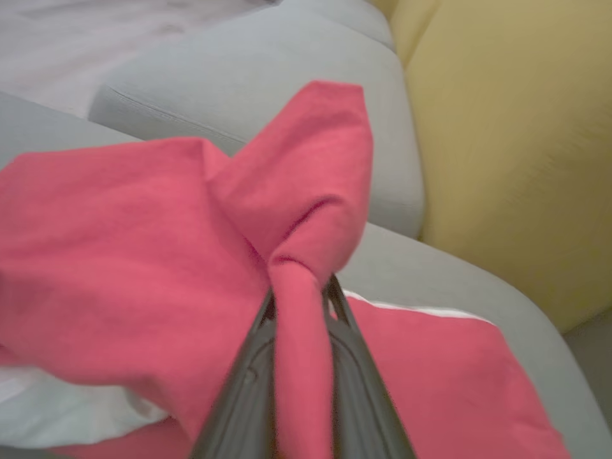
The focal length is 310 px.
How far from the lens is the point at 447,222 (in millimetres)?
527

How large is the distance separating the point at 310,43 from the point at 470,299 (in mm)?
766

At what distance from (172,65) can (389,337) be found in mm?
524

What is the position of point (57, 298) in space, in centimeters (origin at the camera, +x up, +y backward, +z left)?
(-2.1, -9.2, 7.7)

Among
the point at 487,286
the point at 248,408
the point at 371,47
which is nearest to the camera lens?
the point at 248,408

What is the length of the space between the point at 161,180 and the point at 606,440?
413mm

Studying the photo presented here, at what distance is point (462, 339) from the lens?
214 millimetres

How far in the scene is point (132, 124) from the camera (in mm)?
452

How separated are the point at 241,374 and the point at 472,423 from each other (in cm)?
17.5

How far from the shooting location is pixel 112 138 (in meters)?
0.32

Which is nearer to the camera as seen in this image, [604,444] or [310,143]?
[310,143]

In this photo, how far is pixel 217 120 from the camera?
463 mm

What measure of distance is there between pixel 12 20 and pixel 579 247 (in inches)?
76.14

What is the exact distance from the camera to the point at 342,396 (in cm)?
6.0

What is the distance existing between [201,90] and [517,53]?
51.1 cm

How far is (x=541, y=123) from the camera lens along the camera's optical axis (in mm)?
410

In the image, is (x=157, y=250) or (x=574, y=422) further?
(x=574, y=422)

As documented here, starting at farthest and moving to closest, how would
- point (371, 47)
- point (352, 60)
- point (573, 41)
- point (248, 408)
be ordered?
point (371, 47) → point (352, 60) → point (573, 41) → point (248, 408)

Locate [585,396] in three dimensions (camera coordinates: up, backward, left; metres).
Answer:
(-0.164, -0.289, -0.275)

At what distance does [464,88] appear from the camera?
2.196 feet

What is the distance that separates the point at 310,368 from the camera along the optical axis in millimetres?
64

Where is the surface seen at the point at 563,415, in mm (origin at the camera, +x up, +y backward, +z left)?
(-161, -254, -223)

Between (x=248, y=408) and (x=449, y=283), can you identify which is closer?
(x=248, y=408)
